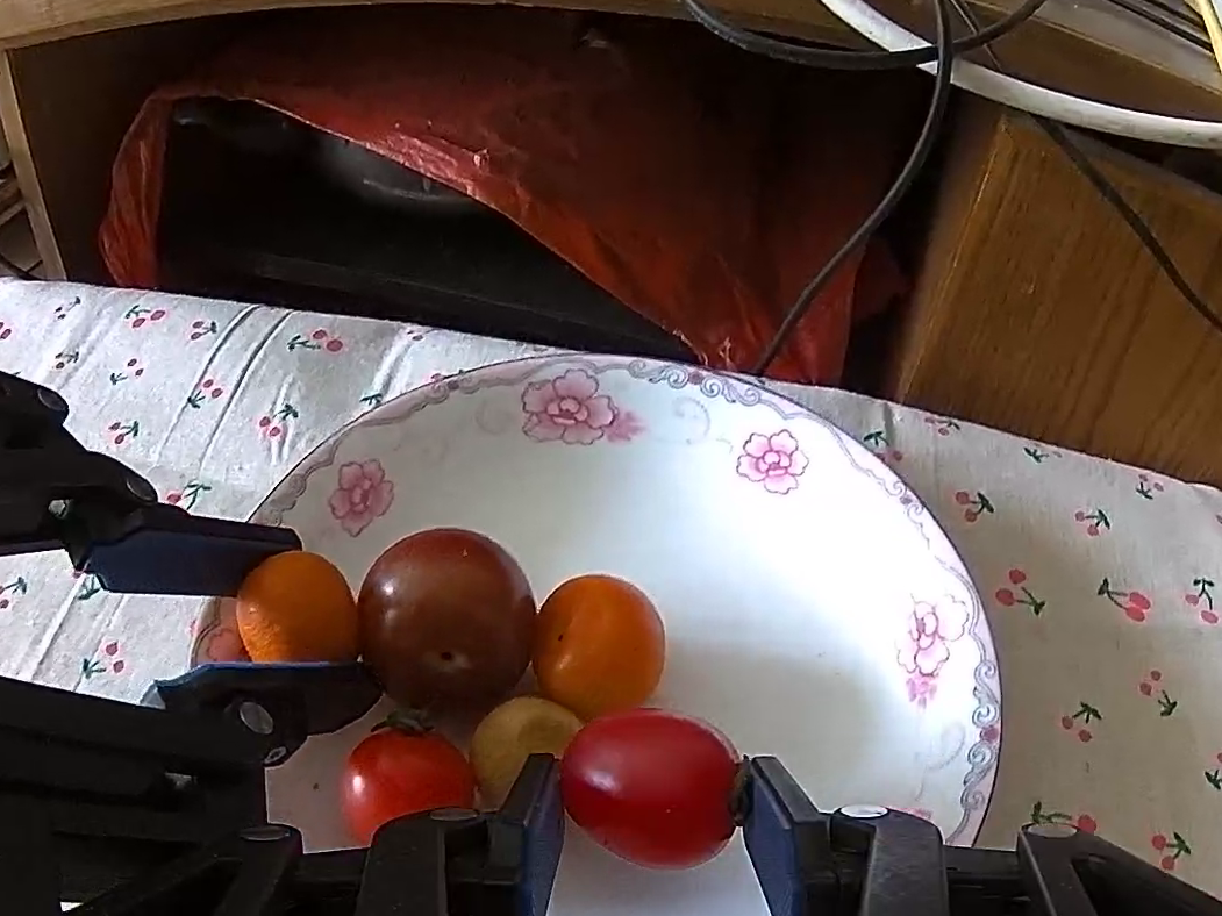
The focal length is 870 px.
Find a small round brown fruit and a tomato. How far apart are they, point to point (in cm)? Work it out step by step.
Small round brown fruit: pixel (444, 606), depth ≈ 17.5 cm
Tomato: pixel (650, 778), depth ≈ 13.2 cm
Offset across the image ≈ 4.9 cm
Depth offset = 17.5 − 13.2 = 4.3 cm
Distance = √(offset across the image² + depth offset²) = √(4.9² + 4.3²) = 6.5 cm
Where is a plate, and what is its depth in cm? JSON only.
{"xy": [819, 606], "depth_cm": 21.8}
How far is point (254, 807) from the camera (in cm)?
12.4
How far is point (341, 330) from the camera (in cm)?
27.8
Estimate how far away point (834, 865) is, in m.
0.097
